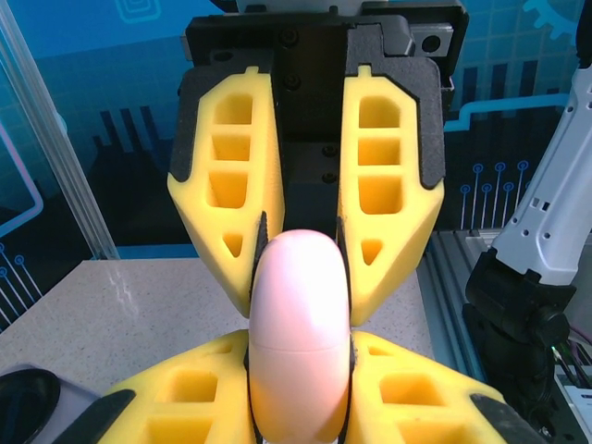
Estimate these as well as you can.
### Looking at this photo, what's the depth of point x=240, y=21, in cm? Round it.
About 11 centimetres.

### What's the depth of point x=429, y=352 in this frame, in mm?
Roughly 458 millimetres.

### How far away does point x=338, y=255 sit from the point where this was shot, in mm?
Roughly 75 millimetres.

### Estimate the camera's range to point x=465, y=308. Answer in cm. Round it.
About 51 centimetres.

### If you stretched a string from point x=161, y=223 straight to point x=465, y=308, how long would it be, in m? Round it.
~0.63 metres

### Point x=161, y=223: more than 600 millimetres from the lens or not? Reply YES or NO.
YES.

